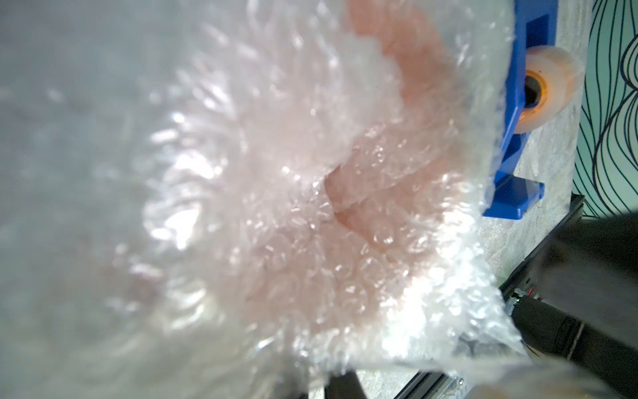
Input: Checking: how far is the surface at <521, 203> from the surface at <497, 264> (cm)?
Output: 20.6 cm.
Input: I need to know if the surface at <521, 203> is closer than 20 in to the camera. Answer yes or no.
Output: Yes.
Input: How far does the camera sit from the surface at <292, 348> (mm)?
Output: 66 mm.
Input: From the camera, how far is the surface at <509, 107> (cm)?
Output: 14.7 cm.
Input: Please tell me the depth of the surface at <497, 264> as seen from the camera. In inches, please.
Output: 12.9 in.
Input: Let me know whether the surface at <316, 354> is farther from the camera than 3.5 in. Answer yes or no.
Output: No.
